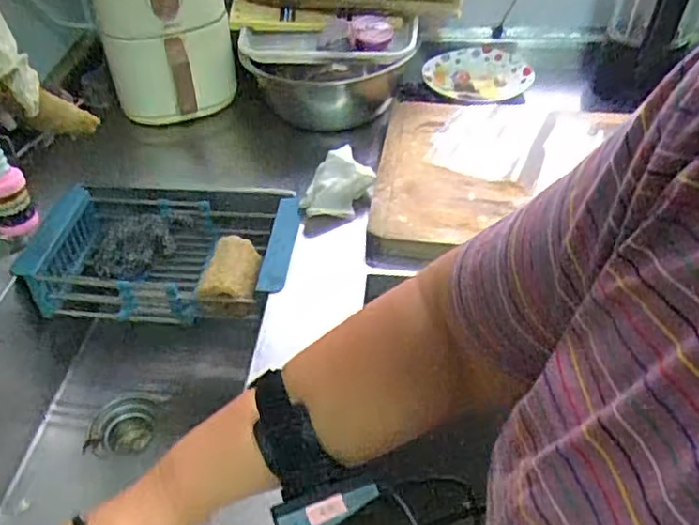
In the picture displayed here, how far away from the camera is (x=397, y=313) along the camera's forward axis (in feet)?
1.321

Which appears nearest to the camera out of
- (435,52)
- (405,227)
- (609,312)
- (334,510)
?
(609,312)

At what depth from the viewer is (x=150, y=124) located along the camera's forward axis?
1.143 m

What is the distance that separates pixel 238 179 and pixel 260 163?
0.049 meters

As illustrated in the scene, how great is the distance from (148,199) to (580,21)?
84.3cm

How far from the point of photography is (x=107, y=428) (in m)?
0.921

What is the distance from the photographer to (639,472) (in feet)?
0.649

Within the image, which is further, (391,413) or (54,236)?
(54,236)

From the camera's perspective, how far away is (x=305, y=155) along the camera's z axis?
3.784ft

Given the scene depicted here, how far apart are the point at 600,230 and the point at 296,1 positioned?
1.007 metres

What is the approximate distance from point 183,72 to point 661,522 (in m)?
0.974

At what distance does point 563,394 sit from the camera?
0.823 feet

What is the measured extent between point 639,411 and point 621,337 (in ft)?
0.097

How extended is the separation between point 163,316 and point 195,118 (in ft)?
1.375

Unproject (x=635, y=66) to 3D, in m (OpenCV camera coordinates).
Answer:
(0.455, -0.312, 1.063)

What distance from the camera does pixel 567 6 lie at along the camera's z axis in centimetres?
119.8

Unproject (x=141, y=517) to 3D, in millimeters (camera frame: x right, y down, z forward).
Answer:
(-125, 152, 361)

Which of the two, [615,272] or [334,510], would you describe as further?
[334,510]

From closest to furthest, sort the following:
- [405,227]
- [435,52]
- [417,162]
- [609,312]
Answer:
[609,312], [405,227], [417,162], [435,52]

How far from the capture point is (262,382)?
1.360 feet

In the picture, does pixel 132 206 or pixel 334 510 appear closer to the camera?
pixel 334 510

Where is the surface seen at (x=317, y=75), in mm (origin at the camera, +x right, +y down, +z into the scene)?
(-60, -327, 1129)

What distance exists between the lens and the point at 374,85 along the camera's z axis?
106.6cm
